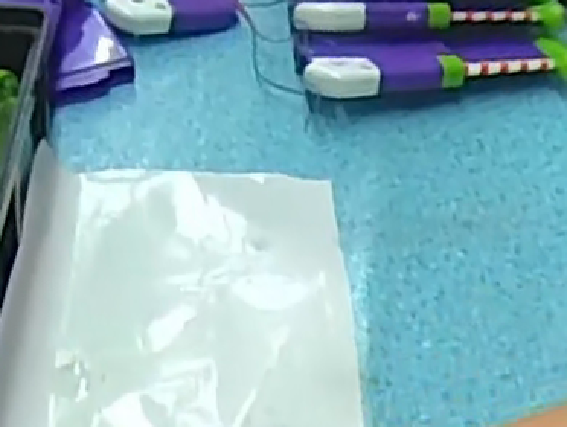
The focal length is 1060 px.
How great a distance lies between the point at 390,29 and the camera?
451mm

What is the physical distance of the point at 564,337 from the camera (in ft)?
1.170

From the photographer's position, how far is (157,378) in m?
0.329

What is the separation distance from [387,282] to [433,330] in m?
0.024

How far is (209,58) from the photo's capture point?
0.472 m

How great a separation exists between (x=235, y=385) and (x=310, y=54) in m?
0.170

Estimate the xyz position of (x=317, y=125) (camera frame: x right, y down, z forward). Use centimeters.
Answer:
(1.4, -3.6, 43.5)

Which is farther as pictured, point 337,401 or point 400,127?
point 400,127

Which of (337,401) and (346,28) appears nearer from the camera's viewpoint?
(337,401)

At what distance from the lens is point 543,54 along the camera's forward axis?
461mm

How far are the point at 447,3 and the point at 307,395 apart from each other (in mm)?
212

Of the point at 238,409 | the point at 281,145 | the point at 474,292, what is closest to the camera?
the point at 238,409

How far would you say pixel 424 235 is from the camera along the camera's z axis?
0.390m

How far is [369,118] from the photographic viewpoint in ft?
1.431

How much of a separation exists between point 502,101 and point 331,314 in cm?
15.2

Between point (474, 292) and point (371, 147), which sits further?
point (371, 147)

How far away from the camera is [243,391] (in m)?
0.327

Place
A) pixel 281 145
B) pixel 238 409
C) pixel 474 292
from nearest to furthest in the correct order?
1. pixel 238 409
2. pixel 474 292
3. pixel 281 145

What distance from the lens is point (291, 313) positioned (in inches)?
13.70

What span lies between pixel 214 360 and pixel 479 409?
0.272 feet

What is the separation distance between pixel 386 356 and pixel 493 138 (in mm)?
132

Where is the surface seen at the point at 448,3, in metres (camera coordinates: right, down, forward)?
(0.072, -0.091, 0.467)

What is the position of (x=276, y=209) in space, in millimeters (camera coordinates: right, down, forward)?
(-3, -1, 392)
